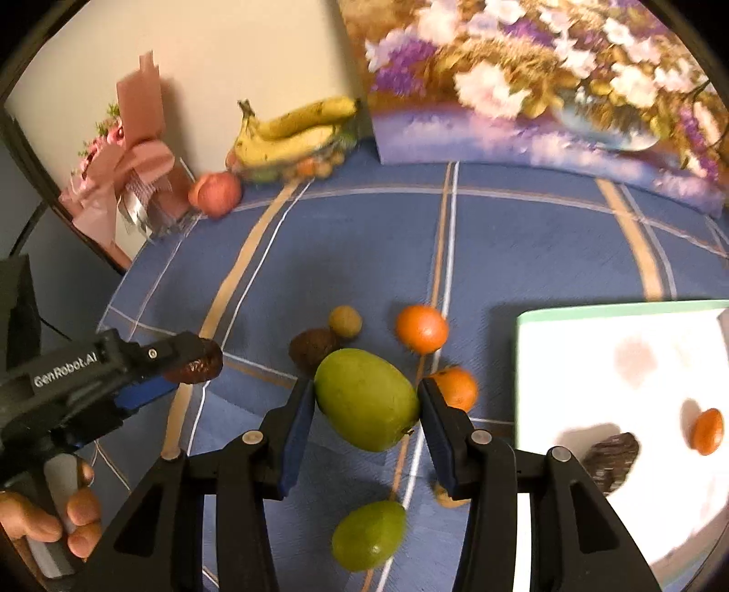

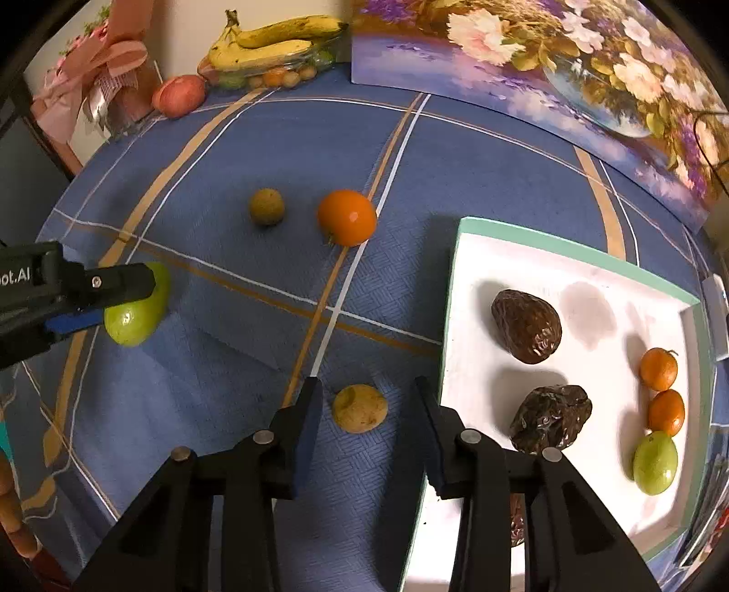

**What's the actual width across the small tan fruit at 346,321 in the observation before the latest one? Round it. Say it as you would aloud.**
One inch

